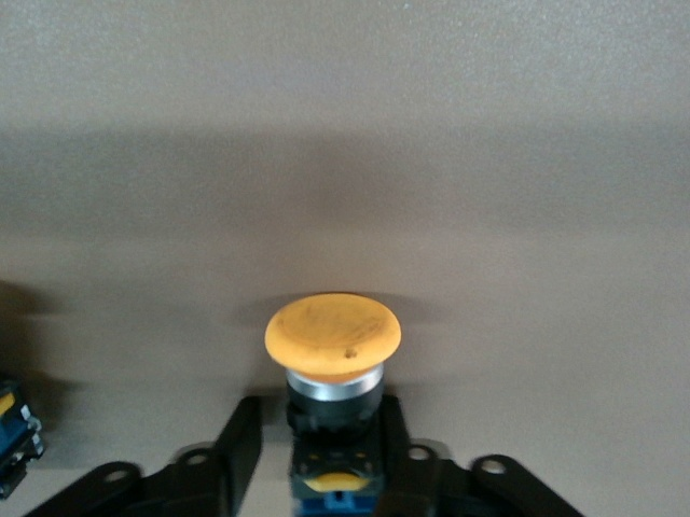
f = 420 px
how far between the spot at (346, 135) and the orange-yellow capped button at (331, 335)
roughly 5.6 cm
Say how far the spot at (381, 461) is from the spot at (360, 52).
roughly 11.5 cm
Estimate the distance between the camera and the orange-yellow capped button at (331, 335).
roughly 11.6 cm
